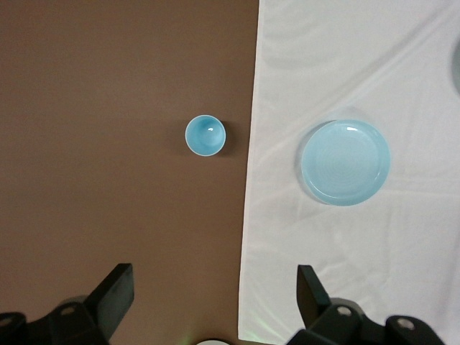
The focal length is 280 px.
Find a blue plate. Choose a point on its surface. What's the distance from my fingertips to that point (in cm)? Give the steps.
Where the fingertips would meet: pixel (214, 280), depth ≈ 16.4 cm
Blue plate: pixel (345, 162), depth ≈ 59.5 cm
Ahead = object depth - fingertip depth = 59.5 - 16.4 = 43.1 cm
Right of the fingertips ≈ 25.3 cm
Down from the fingertips ≈ -9.0 cm
Distance = √(ahead² + right² + down²) = √(43.1² + 25.3² + (-9.0)²) = 50.8 cm
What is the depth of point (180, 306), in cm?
68.2
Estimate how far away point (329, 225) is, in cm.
62.5
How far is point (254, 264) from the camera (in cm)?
65.2
